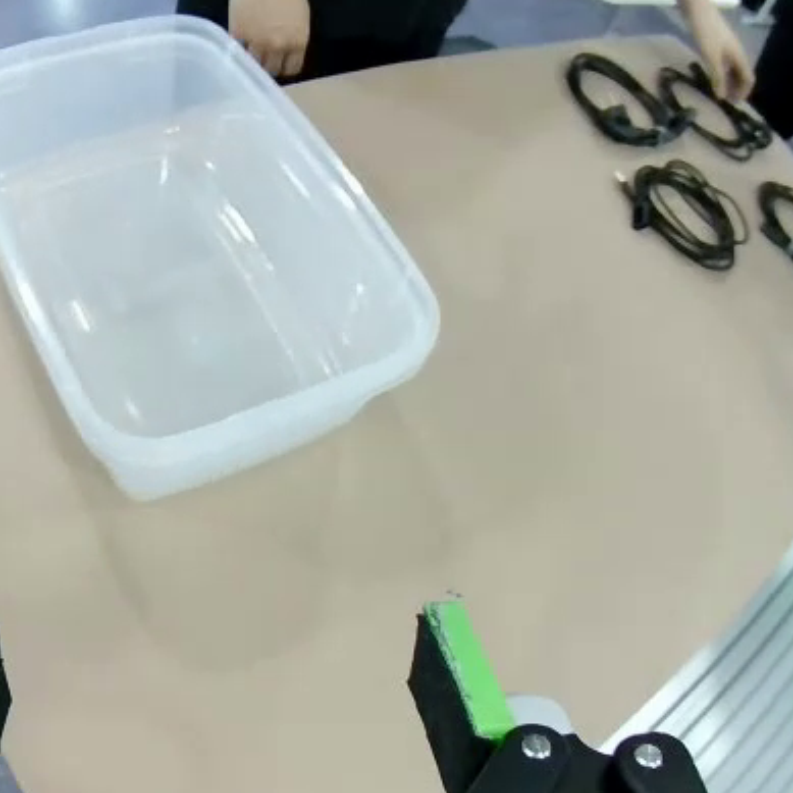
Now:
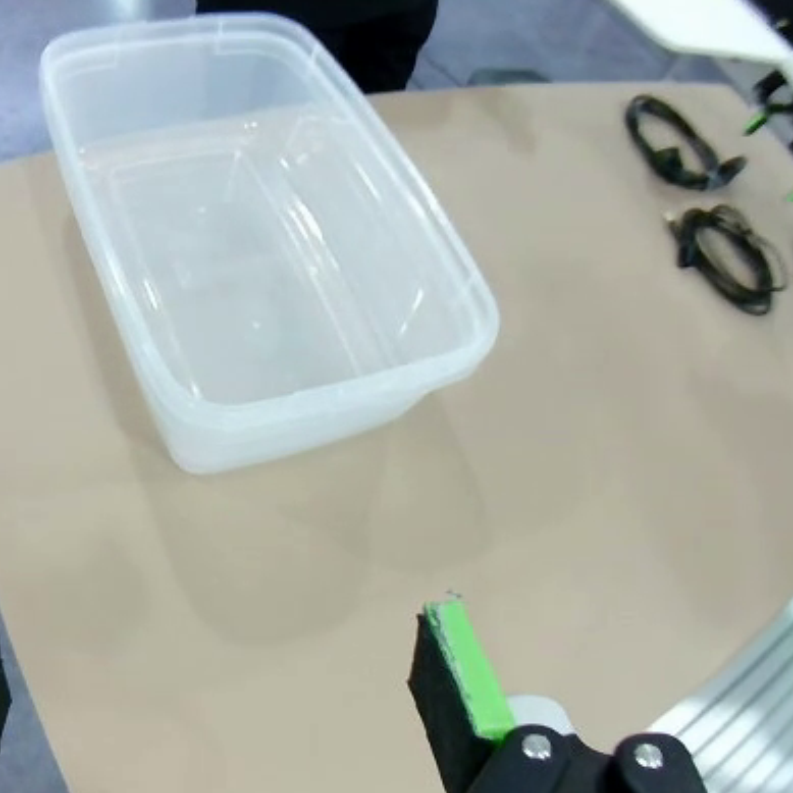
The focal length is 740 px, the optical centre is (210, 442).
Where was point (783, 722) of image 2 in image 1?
[779, 685]
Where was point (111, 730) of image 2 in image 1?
[80, 771]
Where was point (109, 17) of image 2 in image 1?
[43, 23]
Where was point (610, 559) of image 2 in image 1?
[582, 543]
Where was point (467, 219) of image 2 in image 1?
[408, 202]
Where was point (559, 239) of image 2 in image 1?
[506, 214]
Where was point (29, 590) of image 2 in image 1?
out of view
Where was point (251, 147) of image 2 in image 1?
[177, 152]
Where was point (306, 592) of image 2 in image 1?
[266, 611]
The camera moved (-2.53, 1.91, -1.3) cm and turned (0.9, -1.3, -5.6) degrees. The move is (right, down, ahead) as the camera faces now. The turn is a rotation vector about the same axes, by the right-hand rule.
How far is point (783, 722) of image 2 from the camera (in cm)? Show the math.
Same point in image 1: (779, 685)
Lens distortion: too large to triangulate
Depth by eye ~ 58.7 cm
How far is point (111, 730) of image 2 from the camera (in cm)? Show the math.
Same point in image 1: (80, 771)
Lens distortion: too large to triangulate
Depth by eye ~ 39.3 cm
